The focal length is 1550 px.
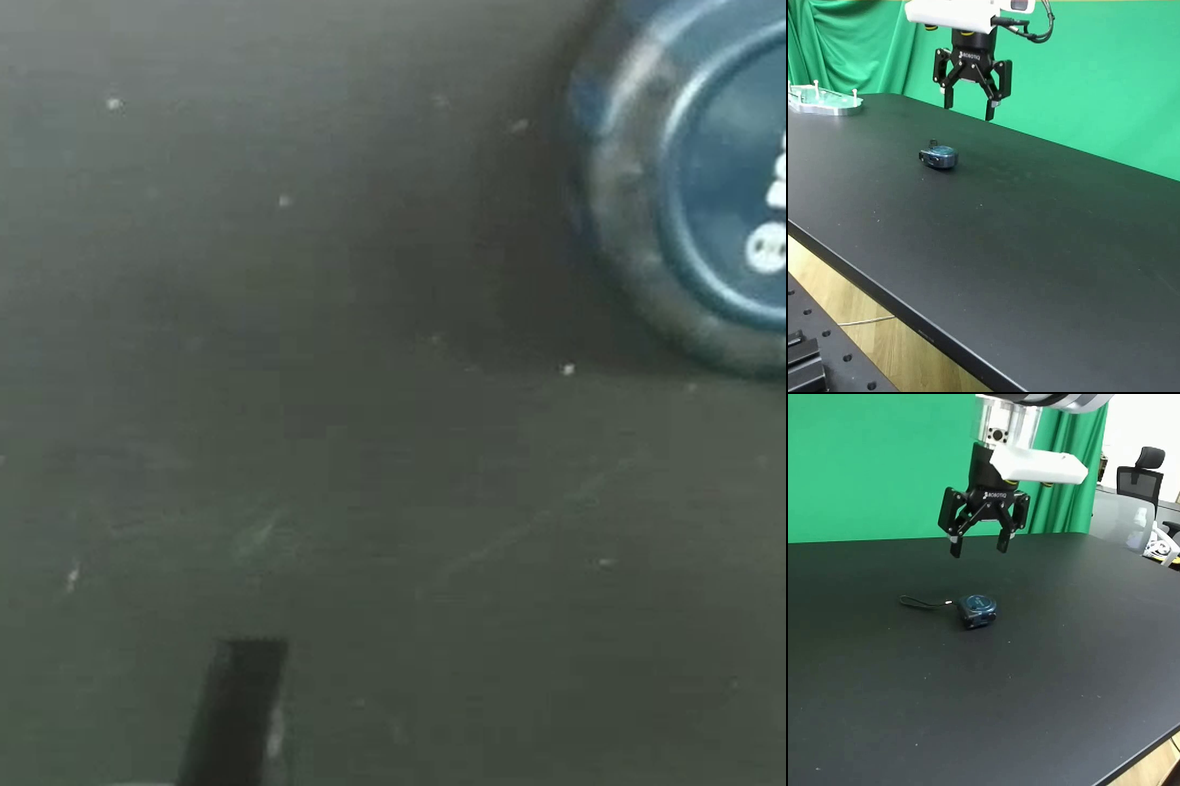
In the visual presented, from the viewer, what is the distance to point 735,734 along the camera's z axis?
0.277m

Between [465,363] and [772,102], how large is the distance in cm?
7.0

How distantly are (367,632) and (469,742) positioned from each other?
29mm

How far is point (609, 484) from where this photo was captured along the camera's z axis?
261 millimetres

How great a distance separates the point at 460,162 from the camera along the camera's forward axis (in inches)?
9.59

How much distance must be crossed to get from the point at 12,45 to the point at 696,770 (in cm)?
17.0

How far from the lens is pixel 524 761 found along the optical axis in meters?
0.281

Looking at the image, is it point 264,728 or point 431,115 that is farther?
point 431,115

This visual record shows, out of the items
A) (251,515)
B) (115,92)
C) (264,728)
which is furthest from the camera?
(251,515)

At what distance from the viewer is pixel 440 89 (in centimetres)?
24.0

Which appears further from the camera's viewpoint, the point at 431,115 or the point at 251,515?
the point at 251,515

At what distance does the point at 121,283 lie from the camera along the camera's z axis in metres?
0.251

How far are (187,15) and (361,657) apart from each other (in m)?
0.112

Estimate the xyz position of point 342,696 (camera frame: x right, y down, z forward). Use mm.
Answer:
(-9, 55, 276)

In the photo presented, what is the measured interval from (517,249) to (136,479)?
0.246ft

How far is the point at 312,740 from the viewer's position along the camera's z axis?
280 mm

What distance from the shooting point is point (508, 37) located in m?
0.237

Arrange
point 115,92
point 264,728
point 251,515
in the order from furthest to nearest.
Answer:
point 251,515, point 115,92, point 264,728

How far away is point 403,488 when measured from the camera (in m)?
0.263

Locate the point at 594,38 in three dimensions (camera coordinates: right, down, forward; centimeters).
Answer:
(3.0, -5.2, 23.7)

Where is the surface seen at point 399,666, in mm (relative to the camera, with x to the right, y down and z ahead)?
(1, 49, 274)

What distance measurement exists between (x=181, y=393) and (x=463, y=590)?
5.9 cm

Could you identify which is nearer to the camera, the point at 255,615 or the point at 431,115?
the point at 431,115
